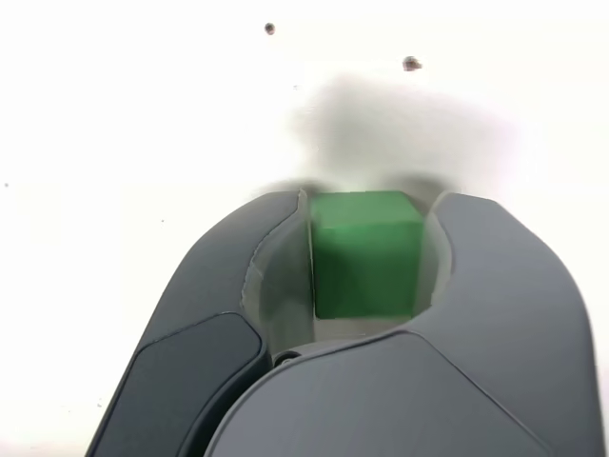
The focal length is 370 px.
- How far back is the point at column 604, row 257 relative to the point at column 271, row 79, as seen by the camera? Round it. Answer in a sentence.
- I'd say 1 in.
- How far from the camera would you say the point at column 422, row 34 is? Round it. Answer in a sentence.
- It's 6 in away.
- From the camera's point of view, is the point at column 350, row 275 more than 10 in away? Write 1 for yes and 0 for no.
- 0
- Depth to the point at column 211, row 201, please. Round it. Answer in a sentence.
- That's 7 in.
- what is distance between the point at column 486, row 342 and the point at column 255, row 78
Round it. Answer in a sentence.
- The distance is about 5 in.
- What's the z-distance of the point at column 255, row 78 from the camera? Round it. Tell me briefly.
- Somewhere near 6 in.
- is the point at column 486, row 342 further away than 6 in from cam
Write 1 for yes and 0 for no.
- 0
